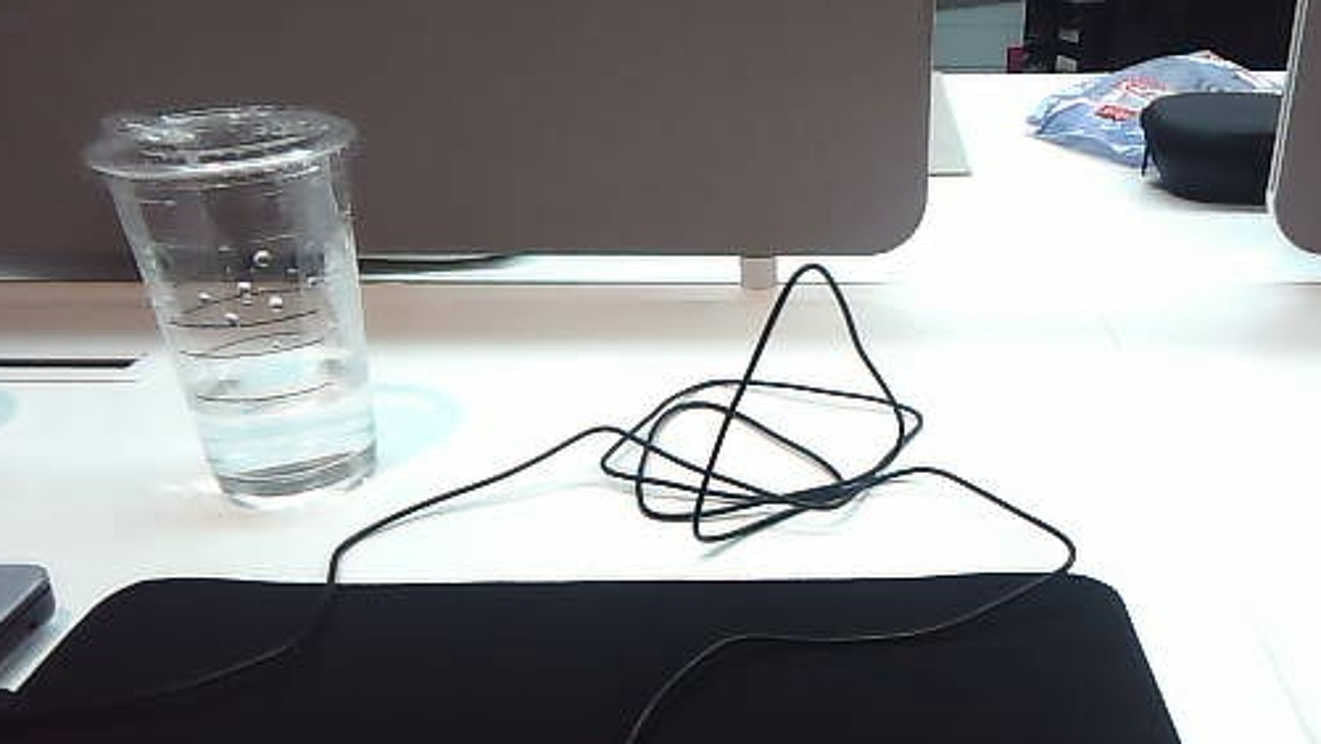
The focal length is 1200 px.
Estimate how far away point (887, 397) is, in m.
0.58
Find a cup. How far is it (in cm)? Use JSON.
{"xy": [228, 196], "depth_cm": 43.2}
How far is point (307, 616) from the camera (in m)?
0.41
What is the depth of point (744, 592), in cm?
42.6
